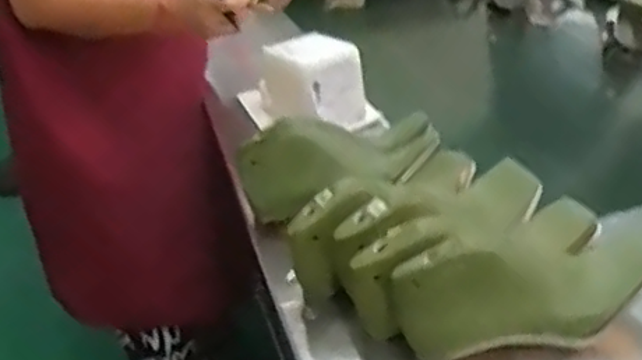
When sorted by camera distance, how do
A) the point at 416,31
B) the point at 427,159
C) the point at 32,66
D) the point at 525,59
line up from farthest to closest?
the point at 416,31, the point at 525,59, the point at 32,66, the point at 427,159

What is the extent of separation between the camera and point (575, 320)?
62.7 centimetres

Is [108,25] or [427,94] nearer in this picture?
[108,25]

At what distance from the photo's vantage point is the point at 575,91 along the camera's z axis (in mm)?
1959

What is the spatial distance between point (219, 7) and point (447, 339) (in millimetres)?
777

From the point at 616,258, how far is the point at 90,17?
3.016 ft

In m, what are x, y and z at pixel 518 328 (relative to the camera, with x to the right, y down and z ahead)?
(0.165, 0.124, 0.632)

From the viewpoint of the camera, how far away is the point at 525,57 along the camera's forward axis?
1.93 m

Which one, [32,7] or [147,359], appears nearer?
[32,7]

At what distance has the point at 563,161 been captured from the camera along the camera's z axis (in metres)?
2.07

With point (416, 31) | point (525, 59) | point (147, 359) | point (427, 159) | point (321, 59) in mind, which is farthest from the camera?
point (416, 31)

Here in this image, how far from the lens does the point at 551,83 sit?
197.0 centimetres

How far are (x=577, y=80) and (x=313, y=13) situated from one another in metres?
0.82

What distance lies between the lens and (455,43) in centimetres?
221.7

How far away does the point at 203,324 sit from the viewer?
1.60 metres

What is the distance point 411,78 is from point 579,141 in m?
0.53

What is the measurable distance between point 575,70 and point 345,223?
4.481ft

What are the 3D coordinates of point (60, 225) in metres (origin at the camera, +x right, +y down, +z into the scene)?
(-0.424, 0.080, 1.405)

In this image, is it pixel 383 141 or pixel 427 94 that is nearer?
pixel 383 141

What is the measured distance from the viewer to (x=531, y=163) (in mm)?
2092

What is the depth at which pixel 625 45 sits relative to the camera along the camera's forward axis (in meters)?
1.46

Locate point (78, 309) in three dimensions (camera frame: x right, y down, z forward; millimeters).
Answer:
(-402, 222, 1407)

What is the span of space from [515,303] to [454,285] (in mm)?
54
